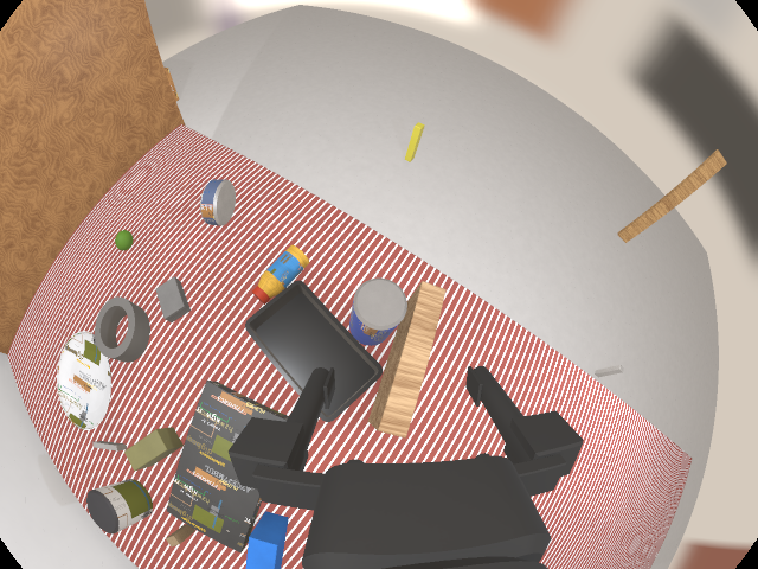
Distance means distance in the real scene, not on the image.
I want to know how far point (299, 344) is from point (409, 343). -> ~7.1 inches
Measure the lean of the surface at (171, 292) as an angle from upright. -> ~89 deg
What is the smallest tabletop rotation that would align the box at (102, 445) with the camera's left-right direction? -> ~12 deg
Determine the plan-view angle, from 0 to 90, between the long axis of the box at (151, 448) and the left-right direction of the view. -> ~38 deg
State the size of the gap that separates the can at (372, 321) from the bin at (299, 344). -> ~0.2 inches
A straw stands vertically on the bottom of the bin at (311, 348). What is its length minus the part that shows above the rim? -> ~1.5 inches
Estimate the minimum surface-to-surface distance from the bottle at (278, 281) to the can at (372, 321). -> ~4.2 inches
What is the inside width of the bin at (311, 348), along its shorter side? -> ~3.9 inches
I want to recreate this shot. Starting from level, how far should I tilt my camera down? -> ~67 deg
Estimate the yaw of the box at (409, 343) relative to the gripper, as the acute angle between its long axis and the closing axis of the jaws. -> ~73 deg
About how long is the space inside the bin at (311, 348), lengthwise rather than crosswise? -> ~6.9 inches
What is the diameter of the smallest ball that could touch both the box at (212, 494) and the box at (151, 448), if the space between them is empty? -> ~0.7 inches
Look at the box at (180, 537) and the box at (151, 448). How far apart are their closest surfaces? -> ~4.5 inches
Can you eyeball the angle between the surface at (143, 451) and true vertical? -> ~90 deg
